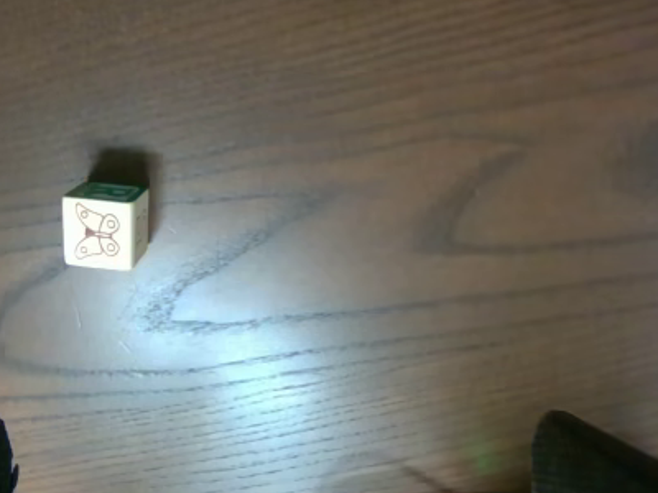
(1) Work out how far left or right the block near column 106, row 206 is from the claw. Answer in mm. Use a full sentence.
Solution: The side offset from the fingertips to the block near column 106, row 206 works out to 65 millimetres left.
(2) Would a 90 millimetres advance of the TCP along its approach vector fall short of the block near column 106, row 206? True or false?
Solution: True
